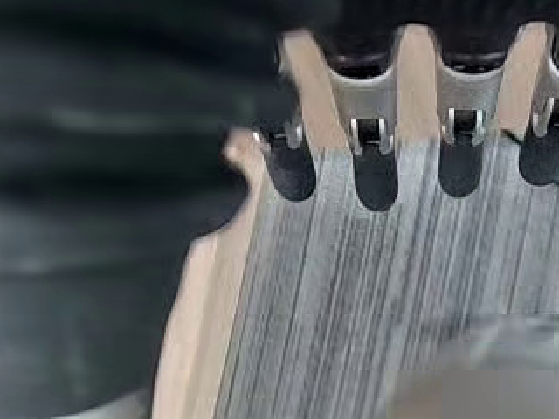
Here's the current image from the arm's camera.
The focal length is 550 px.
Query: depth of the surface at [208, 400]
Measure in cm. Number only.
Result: 60.4
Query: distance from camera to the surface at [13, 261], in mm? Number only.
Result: 54
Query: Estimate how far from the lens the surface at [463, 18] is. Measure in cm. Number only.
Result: 8.3
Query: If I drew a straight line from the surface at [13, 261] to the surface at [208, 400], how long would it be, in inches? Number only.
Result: 23.3
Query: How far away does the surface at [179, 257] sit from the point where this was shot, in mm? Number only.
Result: 67
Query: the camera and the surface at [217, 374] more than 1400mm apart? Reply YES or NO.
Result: NO
